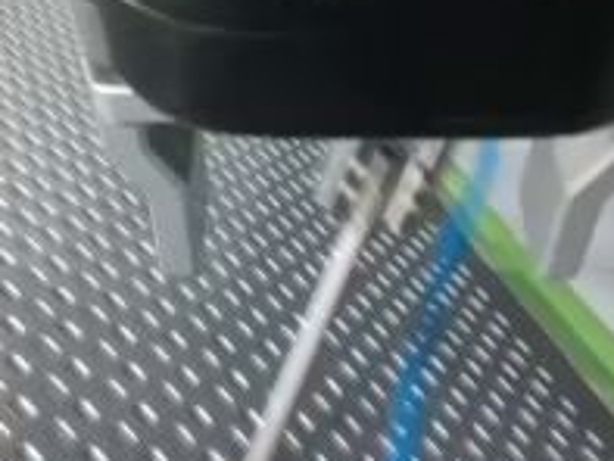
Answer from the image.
what is distance of the spot at (571, 453) to the camera -> 15.5 inches
What depth does the camera see the spot at (288, 322) at? -> 15.6 inches
How much distance separates the camera from the spot at (250, 163)? -> 20.4 inches
